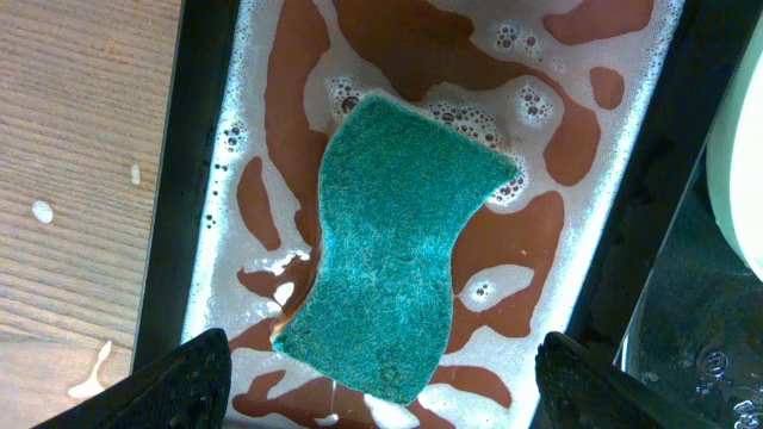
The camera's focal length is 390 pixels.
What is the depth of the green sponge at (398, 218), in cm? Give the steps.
Actual size ~ 11.5 cm
Endpoints: (329, 376), (441, 122)
Size in pixels = sqrt((441 - 329)**2 + (376 - 122)**2) = 278 px
Distance from the camera = focal length * actual size / size in pixels = 390 * 11.5 / 278 = 16.1 cm
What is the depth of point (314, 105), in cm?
16.6
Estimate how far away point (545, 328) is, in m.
0.187
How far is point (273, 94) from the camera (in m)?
0.164
